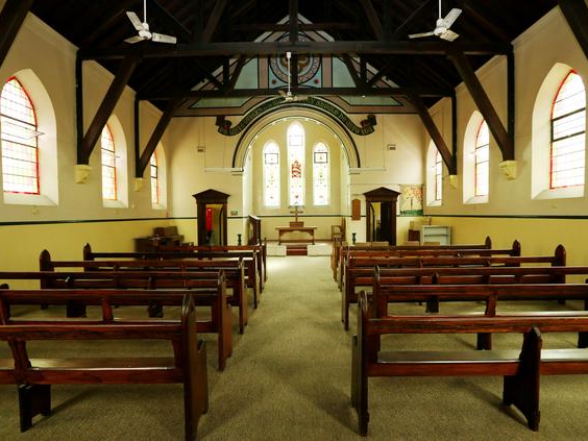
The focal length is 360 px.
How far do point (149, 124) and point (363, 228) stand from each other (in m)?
7.44

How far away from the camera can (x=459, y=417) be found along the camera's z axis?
96.6 inches

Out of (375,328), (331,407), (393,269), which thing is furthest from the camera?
(393,269)

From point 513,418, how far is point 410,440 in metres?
0.78

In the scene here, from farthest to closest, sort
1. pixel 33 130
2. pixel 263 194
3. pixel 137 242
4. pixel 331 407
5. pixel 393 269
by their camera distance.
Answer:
pixel 263 194, pixel 137 242, pixel 33 130, pixel 393 269, pixel 331 407

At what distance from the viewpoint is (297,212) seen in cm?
1474

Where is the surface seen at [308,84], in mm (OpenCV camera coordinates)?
(454, -4369, 11639)

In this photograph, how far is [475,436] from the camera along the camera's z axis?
2.26m

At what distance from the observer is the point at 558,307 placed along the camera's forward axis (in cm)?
500

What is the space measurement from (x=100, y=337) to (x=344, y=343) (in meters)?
2.48

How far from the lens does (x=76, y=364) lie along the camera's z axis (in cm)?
234

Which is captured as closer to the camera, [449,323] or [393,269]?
[449,323]

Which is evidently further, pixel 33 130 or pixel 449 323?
pixel 33 130

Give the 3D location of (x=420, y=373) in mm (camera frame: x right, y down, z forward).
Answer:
(810, 979, 2306)

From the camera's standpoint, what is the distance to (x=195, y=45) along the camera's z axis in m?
6.80

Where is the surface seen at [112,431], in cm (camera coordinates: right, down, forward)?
(-118, 136, 235)

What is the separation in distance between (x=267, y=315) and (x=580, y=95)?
610 centimetres

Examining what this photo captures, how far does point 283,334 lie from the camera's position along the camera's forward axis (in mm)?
4212

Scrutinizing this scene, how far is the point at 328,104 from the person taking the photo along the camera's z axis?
39.6 feet

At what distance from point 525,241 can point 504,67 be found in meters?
3.65

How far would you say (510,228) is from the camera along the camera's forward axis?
7.25 meters

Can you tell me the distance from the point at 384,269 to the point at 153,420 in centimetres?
300

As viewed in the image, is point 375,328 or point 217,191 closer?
point 375,328
